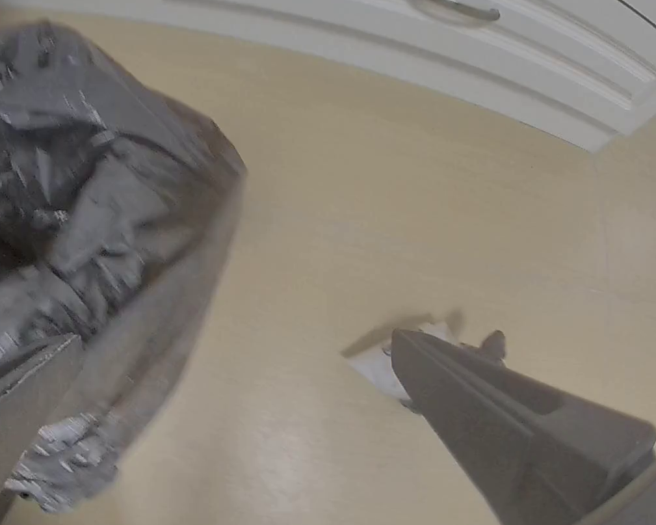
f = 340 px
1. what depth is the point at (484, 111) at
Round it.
51 centimeters
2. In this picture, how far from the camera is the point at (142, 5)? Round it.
36 centimeters
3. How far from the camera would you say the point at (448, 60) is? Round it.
43 centimeters
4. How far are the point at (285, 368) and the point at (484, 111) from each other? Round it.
48 centimeters
